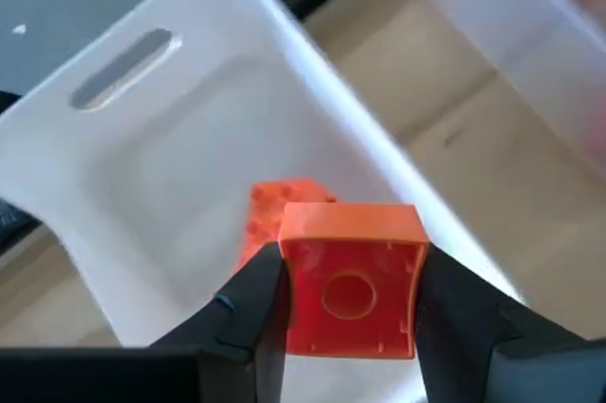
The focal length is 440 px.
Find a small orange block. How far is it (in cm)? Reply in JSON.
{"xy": [354, 245], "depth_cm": 8.7}
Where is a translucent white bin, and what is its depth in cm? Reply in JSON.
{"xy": [544, 14], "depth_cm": 16.3}
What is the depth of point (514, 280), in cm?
21.2
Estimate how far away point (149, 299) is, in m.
0.232
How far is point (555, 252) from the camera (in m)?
0.211
